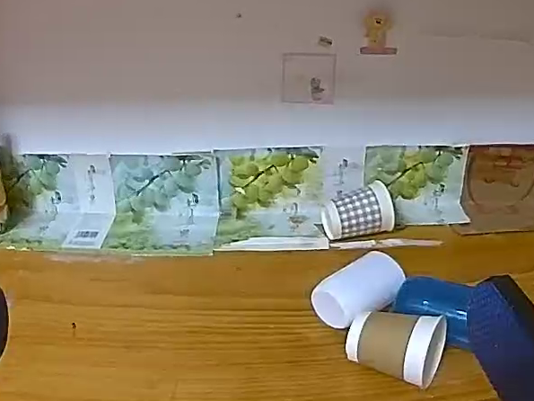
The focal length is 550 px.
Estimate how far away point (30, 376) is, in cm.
48.9
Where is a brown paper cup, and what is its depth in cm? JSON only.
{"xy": [398, 346], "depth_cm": 45.3}
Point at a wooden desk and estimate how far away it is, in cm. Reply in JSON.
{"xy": [142, 385], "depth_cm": 48.7}
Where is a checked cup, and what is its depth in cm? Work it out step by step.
Position in the image: (359, 211)
Edge pixels: (321, 222), (394, 204)
Size in pixels = √((394 - 321)² + (222 - 204)²) = 75 px
True size ≈ 10.0 cm
Distance = focal length × true size / size in pixels = 550 × 10.0 / 75 = 73.3 cm
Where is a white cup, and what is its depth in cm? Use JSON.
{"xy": [357, 288], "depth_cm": 54.5}
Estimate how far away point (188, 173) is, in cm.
78.5
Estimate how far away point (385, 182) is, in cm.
77.8
